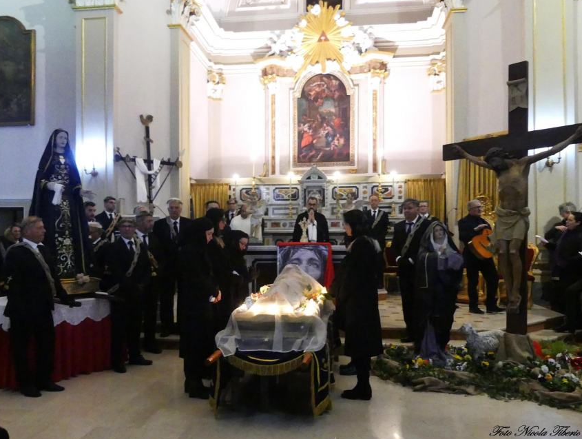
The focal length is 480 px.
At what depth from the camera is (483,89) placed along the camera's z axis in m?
11.0

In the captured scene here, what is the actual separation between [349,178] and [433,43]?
477cm

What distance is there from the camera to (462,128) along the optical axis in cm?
1133

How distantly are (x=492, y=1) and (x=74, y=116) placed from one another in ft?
31.6

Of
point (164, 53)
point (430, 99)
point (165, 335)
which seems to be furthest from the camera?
point (430, 99)

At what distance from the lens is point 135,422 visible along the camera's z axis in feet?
13.6

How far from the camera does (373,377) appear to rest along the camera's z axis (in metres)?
5.39

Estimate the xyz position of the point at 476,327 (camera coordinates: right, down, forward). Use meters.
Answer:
(2.65, 1.54, 6.86)

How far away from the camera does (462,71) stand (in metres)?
11.4

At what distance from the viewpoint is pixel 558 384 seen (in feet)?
15.2

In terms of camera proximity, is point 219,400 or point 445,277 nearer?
point 219,400

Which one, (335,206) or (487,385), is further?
(335,206)

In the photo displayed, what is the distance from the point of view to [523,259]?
17.0 feet

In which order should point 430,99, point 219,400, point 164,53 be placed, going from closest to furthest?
point 219,400 → point 164,53 → point 430,99

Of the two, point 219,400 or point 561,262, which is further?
point 561,262

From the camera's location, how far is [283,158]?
14.9 m

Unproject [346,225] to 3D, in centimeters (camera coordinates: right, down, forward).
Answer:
(54, 6, 463)

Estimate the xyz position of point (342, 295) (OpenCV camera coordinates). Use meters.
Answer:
(0.50, 0.74, 4.65)

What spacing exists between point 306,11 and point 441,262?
12.1m

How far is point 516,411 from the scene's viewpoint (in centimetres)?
435

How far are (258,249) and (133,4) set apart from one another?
691 centimetres

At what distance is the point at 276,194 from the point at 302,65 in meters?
4.11

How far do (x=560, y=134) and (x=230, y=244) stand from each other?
4.02 meters
